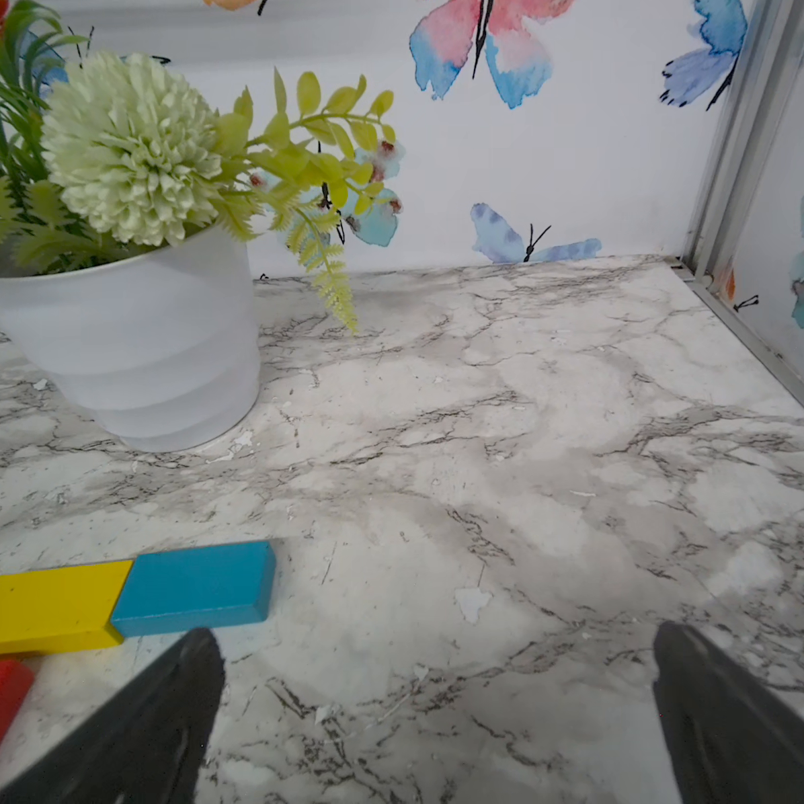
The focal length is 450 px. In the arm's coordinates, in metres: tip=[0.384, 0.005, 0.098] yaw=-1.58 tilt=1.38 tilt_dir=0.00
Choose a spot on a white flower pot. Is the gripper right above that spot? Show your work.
White flower pot: pixel (129, 339)
Where the gripper would land: (438, 793)
Error right in the picture ≈ -0.140 m
Error up in the picture ≈ 0.133 m
Picture right, in the arm's axes = (cos(yaw), sin(yaw)) = (cos(-1.58), sin(-1.58)) = (-0.009, -1.000)
Picture up, in the arm's axes = (-sin(yaw), cos(yaw)) = (1.000, -0.009)
Move = error right × picture right + error up × picture up = -0.140 × (-0.009, -1.000) + 0.133 × (1.000, -0.009) = (0.134, 0.139) m
Goal = tip + move = (0.384, 0.005) + (0.134, 0.139) = (0.518, 0.144) m
Length of the move = √(0.134² + 0.139²) = 0.193 m
Lined up (within 0.02 m)? 0.193 ≥ 0.02, so no
